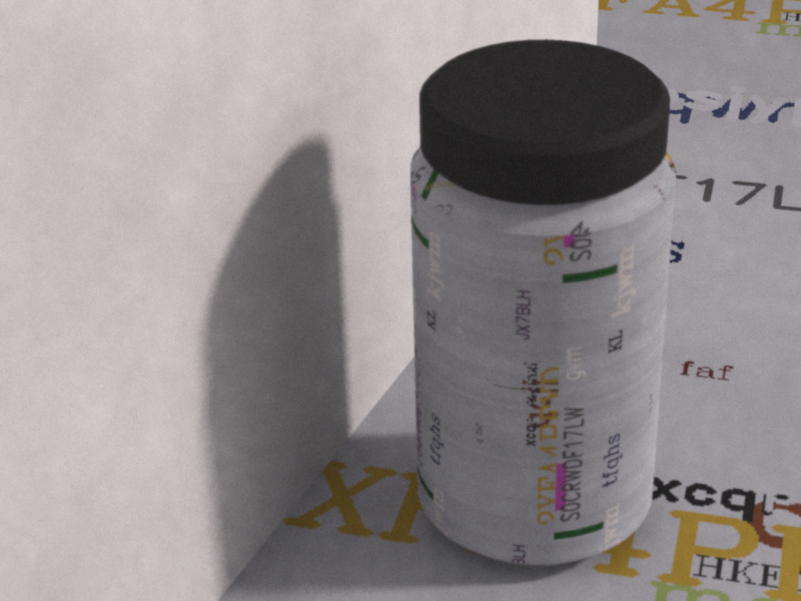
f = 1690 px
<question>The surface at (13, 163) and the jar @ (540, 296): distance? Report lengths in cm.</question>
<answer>12.3 cm</answer>
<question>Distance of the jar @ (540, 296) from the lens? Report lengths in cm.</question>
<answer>36.7 cm</answer>
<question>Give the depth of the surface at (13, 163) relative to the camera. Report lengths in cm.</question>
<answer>29.7 cm</answer>
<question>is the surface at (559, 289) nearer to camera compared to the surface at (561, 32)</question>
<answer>yes</answer>
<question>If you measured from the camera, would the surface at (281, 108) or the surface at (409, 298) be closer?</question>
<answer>the surface at (281, 108)</answer>
